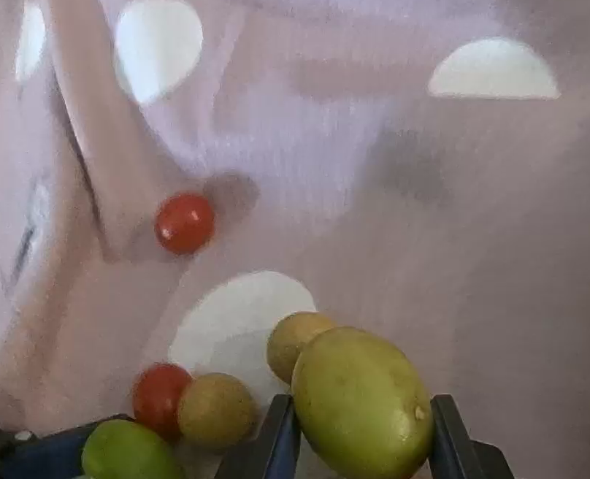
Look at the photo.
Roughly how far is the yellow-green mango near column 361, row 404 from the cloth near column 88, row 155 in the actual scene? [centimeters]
22.0 cm.
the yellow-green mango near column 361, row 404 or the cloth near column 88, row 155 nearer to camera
The yellow-green mango.
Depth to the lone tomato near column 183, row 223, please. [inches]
8.6 in.
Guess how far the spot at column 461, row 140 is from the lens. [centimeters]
17.7 cm.
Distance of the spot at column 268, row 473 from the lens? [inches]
3.2 in.
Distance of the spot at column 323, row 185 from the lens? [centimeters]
21.0 cm.
